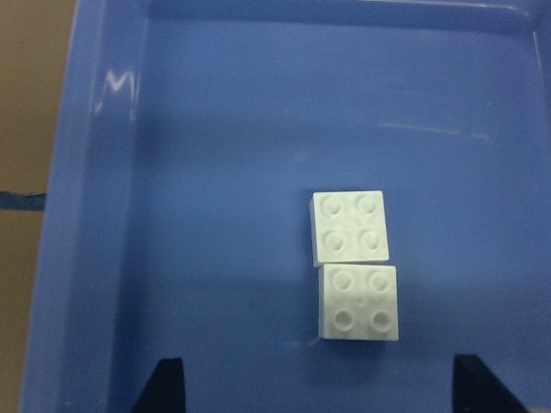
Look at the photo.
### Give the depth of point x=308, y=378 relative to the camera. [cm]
Roughly 22.3 centimetres.

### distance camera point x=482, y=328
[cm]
Roughly 23.1 centimetres.

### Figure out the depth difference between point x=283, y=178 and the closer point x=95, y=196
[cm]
Roughly 4.7 centimetres.

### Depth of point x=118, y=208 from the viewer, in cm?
Roughly 22.2 centimetres.

